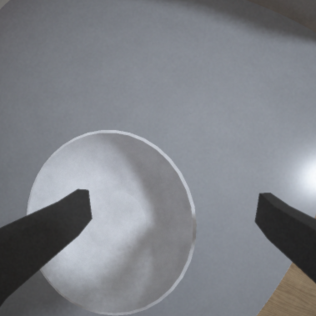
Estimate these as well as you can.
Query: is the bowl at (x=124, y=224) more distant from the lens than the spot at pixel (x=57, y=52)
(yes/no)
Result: no
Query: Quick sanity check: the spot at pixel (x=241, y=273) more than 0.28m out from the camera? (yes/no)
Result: no
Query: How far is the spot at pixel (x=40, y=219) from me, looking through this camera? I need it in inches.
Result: That's 3.2in.
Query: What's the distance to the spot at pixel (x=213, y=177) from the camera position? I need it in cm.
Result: Somewhere near 23.1cm.
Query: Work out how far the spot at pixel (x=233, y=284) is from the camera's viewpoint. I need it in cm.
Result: Around 19.2cm.
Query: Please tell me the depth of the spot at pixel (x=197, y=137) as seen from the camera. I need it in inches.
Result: 9.8in.
